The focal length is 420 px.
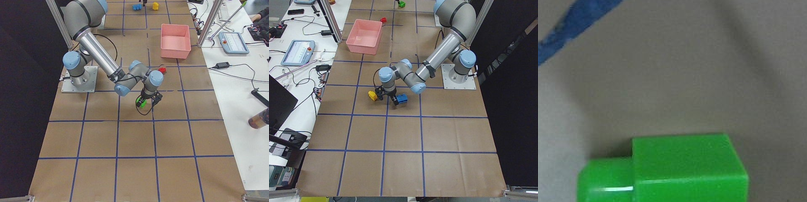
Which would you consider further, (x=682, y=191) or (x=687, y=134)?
(x=687, y=134)

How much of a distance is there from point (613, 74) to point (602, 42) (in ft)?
0.04

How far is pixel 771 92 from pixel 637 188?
0.212 feet

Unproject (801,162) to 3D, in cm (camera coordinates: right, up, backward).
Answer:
(5.4, -2.6, -17.8)

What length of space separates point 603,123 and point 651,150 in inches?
0.86

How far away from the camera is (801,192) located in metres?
0.18

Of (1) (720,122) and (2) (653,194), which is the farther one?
(1) (720,122)

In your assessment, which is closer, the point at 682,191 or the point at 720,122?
the point at 682,191

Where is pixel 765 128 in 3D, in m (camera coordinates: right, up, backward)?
(0.037, -0.011, -0.170)

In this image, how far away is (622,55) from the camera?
0.15 meters

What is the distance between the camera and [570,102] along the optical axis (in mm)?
156

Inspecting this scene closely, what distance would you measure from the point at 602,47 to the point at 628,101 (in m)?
0.02

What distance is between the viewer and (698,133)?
0.548ft

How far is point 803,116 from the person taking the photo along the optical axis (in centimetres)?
17.0

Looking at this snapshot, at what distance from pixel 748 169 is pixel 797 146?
0.02 metres

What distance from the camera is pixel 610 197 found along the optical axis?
0.14 metres

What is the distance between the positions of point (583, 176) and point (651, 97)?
38mm

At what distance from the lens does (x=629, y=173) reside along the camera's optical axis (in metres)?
0.15

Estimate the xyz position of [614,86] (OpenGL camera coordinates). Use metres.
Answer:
(-0.022, 0.005, -0.155)

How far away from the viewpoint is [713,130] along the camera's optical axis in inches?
6.60

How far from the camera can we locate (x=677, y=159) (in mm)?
149
